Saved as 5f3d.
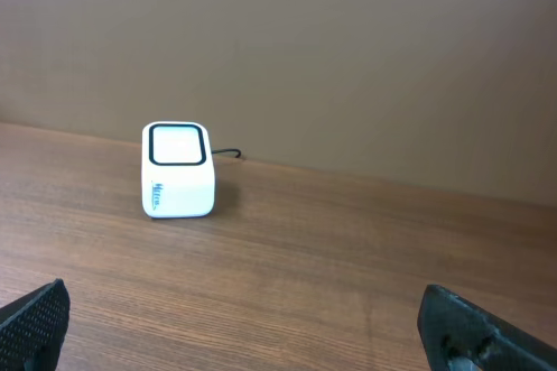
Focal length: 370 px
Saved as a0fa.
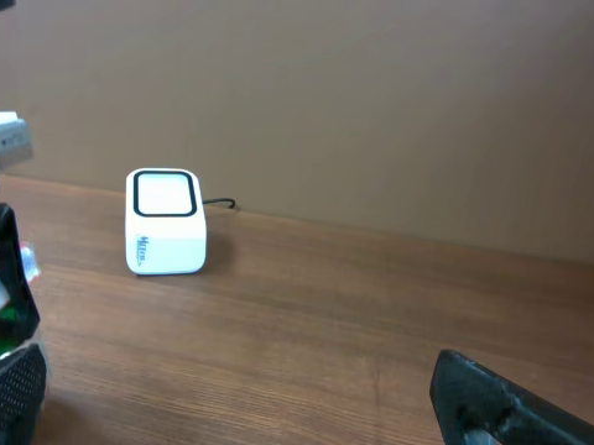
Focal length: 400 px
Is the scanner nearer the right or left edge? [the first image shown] left
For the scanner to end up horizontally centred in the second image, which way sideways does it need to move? right
